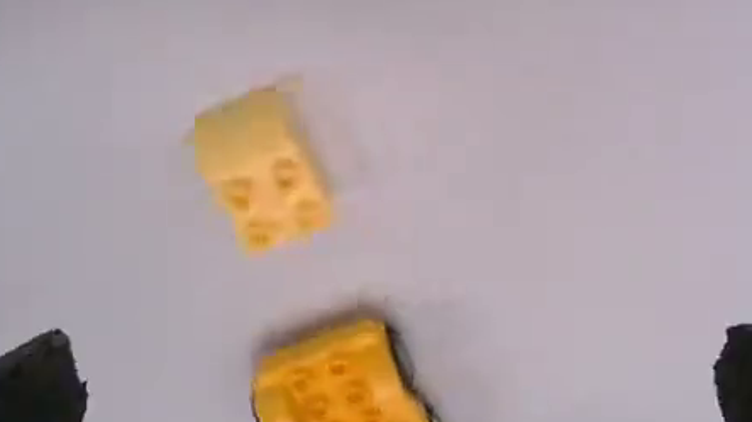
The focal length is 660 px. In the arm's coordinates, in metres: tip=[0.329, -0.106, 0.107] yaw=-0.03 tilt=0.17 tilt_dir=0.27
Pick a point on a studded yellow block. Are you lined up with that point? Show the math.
Studded yellow block: pixel (263, 172)
Going straight down, the gripper lands at: (331, 65)
Gap right in the image ≈ -0.023 m
Gap up in the image ≈ -0.026 m
Image right, in the arm's axes = (cos(yaw), sin(yaw)) = (cos(-0.03), sin(-0.03)) = (1.000, -0.030)
Image up, in the arm's axes = (-sin(yaw), cos(yaw)) = (0.030, 1.000)
Move = gap right × image right + gap up × image up = -0.023 × (1.000, -0.030) + (-0.026) × (0.030, 1.000) = (-0.024, -0.025) m
New position = tip + move = (0.329, -0.106) + (-0.024, -0.025) = (0.305, -0.131) m
Length of the move = √((-0.024)² + (-0.025)²) = 0.035 m
Lined up (within 0.02 m)? 0.035 ≥ 0.02, so no
